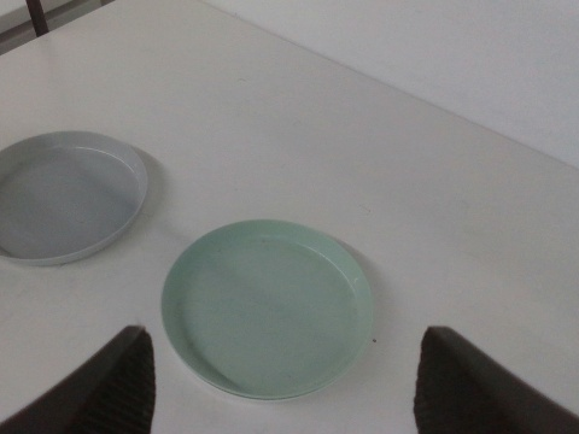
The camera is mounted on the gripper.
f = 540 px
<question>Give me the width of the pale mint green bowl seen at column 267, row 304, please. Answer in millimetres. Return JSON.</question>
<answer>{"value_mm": 185}</answer>
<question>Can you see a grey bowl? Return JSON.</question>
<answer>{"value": true}</answer>
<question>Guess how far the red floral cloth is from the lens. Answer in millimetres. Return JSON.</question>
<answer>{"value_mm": null}</answer>
